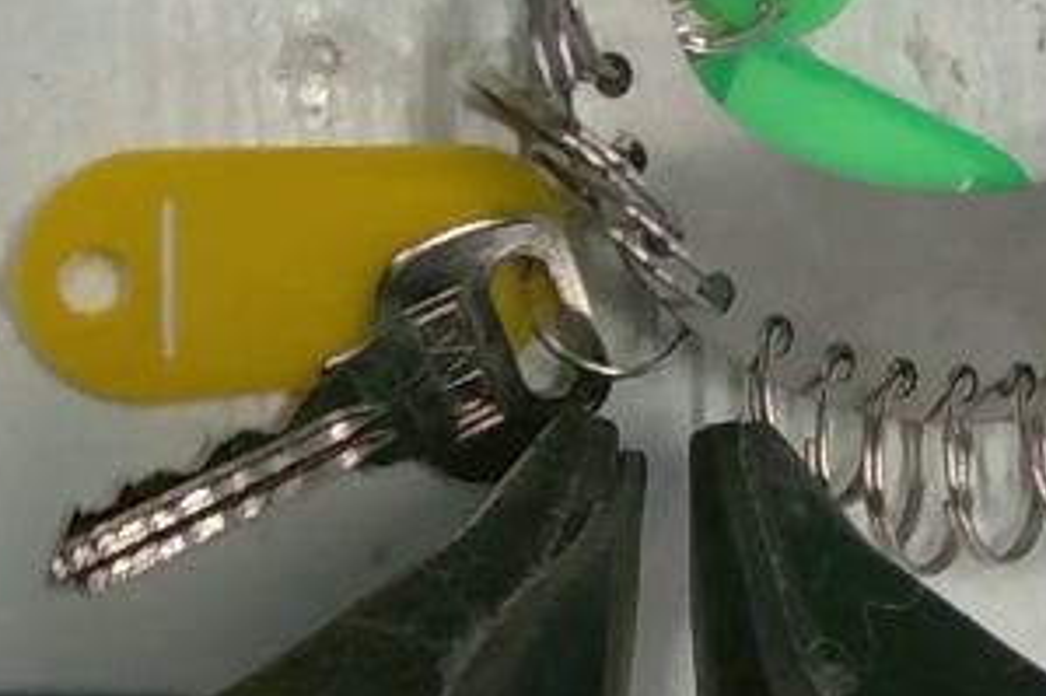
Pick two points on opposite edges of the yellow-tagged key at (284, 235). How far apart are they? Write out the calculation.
Real size ≈ 2.2 cm
Opposite edges: (282, 148), (288, 389)
Size in pixels = √((288 − 282)² + (389 − 148)²) = 241 px
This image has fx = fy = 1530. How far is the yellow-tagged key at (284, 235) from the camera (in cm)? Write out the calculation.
Depth = focal length × real size / size in pixels = 1530 × 2.2 / 241 = 14.0 cm
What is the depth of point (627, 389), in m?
0.155
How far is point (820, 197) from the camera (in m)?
0.155
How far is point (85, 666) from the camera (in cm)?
13.3
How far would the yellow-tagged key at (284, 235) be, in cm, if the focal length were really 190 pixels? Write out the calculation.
Depth = focal length × real size / size in pixels = 190 × 2.2 / 241 = 1.7 cm
